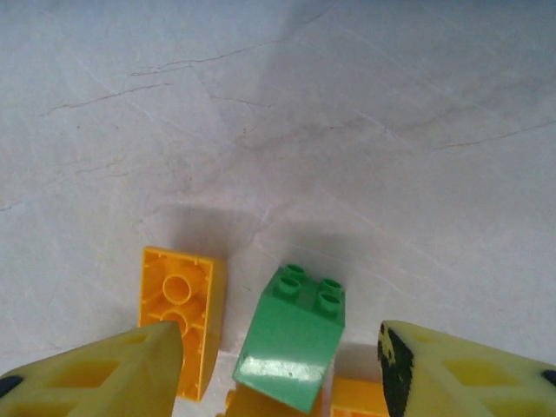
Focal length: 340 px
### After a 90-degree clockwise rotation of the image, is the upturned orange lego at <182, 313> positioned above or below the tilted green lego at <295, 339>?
above

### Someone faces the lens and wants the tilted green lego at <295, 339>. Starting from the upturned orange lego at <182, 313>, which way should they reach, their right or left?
left

